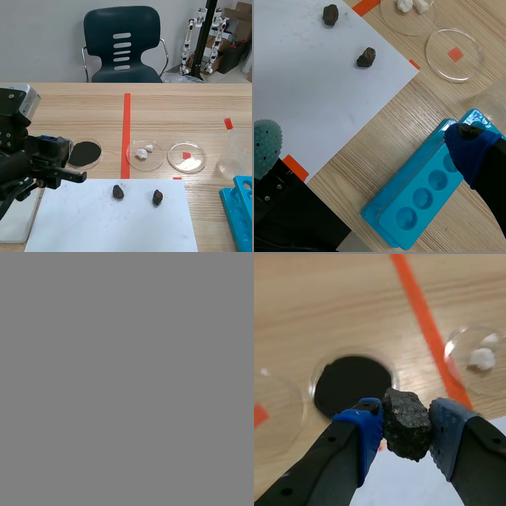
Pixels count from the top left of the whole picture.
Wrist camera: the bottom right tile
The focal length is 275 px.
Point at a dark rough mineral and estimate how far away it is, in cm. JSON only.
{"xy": [406, 423], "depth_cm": 14.1}
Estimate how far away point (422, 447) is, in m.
0.15
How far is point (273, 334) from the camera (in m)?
0.30
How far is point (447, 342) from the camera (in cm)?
30.8
